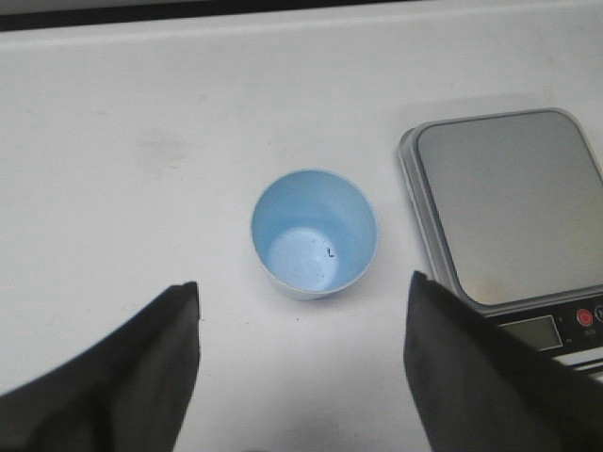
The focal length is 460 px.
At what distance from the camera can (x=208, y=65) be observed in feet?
1.32

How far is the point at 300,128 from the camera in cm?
38.7

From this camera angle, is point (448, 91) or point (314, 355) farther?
point (448, 91)

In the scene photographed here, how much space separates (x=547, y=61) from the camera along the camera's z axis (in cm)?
43.9

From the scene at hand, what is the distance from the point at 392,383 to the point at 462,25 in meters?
0.33

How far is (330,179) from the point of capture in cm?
29.4

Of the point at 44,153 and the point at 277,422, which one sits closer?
the point at 277,422

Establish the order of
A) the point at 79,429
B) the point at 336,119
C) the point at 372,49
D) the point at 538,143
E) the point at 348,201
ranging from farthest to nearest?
the point at 372,49 > the point at 336,119 > the point at 538,143 > the point at 348,201 > the point at 79,429

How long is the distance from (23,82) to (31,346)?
0.21 m

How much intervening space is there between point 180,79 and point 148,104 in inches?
1.38

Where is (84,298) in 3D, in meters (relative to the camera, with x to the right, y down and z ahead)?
(-0.149, 0.064, 0.319)

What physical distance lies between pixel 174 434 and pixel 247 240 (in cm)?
25.1

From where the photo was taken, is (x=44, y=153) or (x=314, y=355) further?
(x=44, y=153)

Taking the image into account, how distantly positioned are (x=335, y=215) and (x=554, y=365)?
0.25 meters

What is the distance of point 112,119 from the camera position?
0.37 meters

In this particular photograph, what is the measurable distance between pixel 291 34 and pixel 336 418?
0.32m

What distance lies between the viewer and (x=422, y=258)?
0.35 m

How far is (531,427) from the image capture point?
0.07 meters

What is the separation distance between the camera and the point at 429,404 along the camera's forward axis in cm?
10.3

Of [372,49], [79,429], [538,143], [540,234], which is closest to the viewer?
[79,429]

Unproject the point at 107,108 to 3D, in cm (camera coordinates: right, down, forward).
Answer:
(-15.7, -7.8, 37.7)

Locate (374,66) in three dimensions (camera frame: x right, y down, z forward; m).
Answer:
(0.065, -0.125, 0.418)

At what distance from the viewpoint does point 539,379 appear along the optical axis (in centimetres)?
7.2
